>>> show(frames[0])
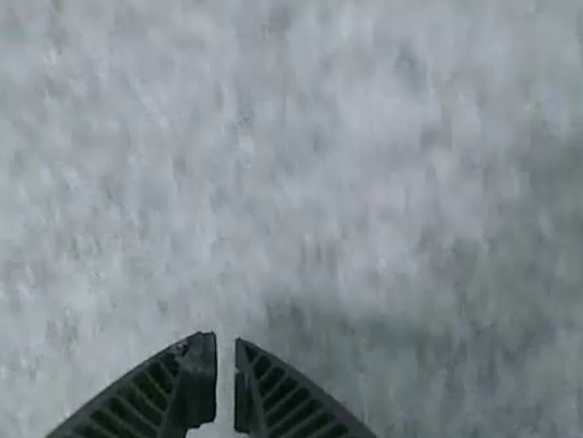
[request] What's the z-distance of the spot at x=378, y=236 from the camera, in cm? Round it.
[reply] Approximately 16 centimeters
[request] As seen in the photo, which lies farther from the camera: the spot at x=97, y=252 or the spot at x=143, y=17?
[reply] The spot at x=143, y=17
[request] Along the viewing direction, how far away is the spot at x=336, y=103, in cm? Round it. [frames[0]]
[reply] Approximately 17 centimeters
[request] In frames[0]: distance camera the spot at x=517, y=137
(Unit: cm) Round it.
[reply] Approximately 17 centimeters
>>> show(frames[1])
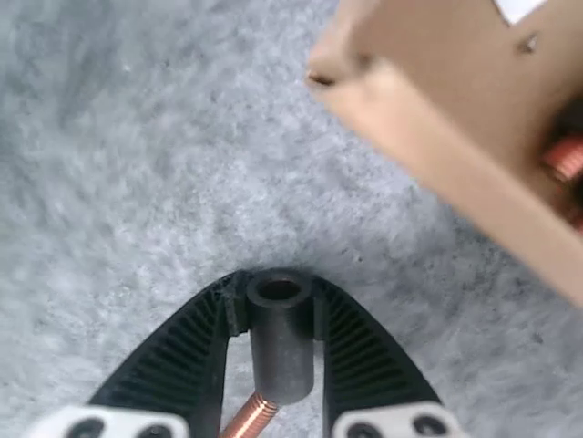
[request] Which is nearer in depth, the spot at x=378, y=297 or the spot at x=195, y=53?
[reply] The spot at x=195, y=53
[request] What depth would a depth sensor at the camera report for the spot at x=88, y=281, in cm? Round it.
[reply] Approximately 12 centimeters
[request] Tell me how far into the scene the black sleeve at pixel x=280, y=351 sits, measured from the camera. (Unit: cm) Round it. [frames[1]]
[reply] Approximately 11 centimeters
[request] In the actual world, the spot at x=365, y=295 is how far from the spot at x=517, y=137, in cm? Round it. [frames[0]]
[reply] Approximately 6 centimeters
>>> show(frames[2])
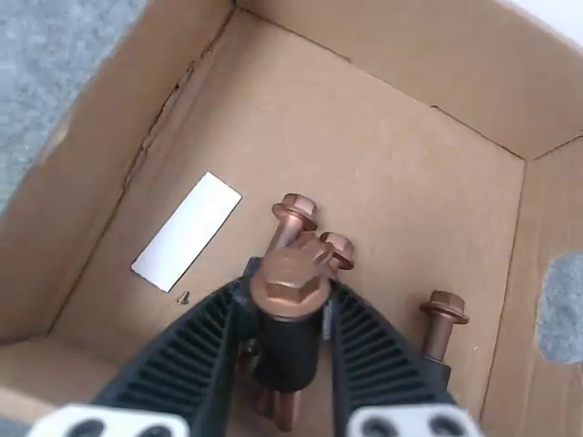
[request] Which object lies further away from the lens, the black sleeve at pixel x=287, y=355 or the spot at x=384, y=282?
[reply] The spot at x=384, y=282
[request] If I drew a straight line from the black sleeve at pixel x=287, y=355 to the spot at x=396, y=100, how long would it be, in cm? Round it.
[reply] Approximately 15 centimeters
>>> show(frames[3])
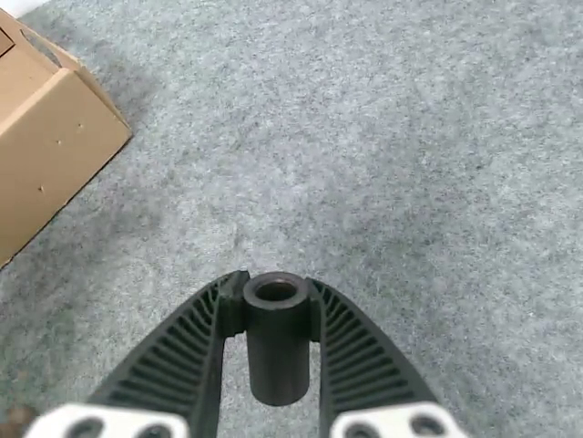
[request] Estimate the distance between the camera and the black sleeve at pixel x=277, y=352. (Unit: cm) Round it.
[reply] Approximately 12 centimeters
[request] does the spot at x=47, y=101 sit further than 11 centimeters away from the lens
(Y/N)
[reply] Y
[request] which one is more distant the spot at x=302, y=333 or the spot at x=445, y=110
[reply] The spot at x=445, y=110
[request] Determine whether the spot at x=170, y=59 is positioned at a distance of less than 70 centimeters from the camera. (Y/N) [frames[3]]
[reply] Y
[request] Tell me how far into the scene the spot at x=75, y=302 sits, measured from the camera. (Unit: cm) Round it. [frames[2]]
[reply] Approximately 15 centimeters
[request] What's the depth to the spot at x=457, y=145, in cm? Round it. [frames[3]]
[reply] Approximately 25 centimeters
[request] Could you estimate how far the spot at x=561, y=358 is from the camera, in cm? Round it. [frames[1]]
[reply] Approximately 14 centimeters
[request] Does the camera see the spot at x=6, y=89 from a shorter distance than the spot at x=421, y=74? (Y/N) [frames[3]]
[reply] N
